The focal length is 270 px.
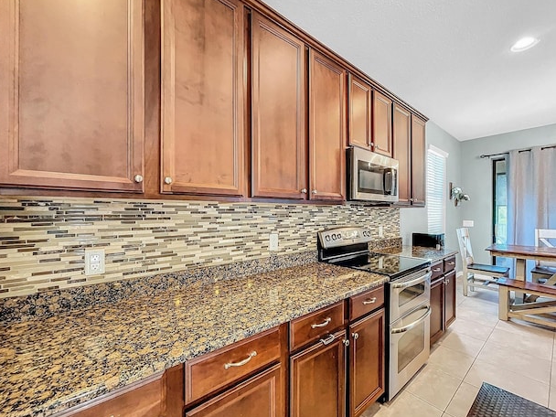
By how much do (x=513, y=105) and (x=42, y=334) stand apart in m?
4.65

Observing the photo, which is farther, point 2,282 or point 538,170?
point 538,170

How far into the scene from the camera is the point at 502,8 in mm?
1611

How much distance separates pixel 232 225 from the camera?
5.54ft

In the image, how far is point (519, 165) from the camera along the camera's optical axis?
164 inches

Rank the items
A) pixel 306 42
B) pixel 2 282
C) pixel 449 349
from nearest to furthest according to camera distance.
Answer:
pixel 2 282, pixel 306 42, pixel 449 349

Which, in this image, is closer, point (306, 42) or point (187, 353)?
point (187, 353)

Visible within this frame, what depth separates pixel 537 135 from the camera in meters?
4.06

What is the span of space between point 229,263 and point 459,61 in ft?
8.04

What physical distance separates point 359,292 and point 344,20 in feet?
5.47

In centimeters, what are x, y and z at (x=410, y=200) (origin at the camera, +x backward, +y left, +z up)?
(-278, -139, 8)

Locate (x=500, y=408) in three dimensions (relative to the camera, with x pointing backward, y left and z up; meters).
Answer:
(-1.77, -1.51, -1.35)

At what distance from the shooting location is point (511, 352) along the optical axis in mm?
2448

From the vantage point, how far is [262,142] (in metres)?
1.46

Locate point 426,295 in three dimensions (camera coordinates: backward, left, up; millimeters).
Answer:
(-2096, -1184, -695)

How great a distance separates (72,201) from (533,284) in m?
4.34

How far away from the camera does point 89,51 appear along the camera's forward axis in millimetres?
947

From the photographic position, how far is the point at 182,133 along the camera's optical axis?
1154 mm

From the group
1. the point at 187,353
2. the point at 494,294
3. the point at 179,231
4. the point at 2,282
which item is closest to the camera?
the point at 187,353

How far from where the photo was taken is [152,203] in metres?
1.36

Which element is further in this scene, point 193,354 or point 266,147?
point 266,147

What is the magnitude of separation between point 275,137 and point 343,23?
907mm

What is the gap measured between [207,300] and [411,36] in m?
2.15
